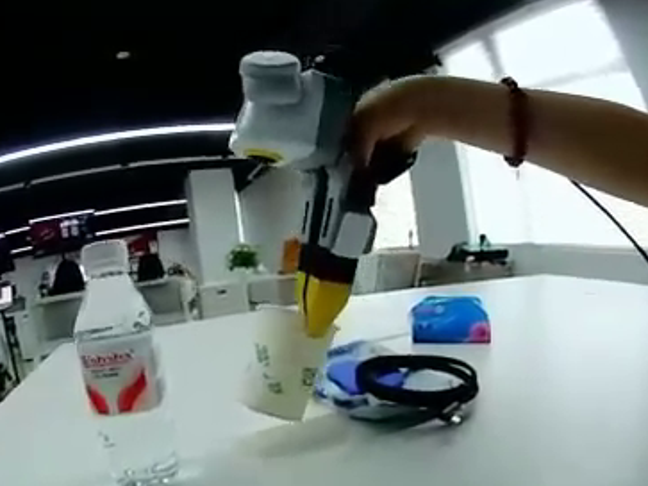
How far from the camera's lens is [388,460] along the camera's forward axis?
0.248m

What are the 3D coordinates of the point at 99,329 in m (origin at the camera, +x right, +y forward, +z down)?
(-0.140, 0.200, 0.049)

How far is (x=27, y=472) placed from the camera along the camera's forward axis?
0.206 metres

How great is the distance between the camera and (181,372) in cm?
52.0

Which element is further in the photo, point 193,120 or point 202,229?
point 202,229

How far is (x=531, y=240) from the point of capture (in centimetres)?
240.9

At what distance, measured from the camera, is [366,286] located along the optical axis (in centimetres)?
381.5

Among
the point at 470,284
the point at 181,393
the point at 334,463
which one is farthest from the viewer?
the point at 470,284

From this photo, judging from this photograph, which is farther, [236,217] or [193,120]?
[236,217]

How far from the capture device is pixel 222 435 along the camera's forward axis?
302 millimetres

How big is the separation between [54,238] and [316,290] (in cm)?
389.6

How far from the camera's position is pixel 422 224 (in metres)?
3.424

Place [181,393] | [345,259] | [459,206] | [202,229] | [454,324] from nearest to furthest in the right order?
[345,259] < [181,393] < [454,324] < [459,206] < [202,229]

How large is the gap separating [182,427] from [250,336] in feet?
1.469

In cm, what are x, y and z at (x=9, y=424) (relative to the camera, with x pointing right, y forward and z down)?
(-39.2, 30.7, 20.4)

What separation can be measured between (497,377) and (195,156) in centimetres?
566.3

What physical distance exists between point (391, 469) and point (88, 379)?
0.732 ft

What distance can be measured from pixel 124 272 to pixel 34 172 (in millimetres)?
5353

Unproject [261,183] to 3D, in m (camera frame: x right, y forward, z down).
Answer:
(-0.934, 5.766, -0.946)

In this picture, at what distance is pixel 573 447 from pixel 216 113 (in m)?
4.534

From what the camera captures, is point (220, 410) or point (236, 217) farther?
point (236, 217)

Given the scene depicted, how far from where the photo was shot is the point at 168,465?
216 mm

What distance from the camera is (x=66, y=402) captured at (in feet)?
1.282
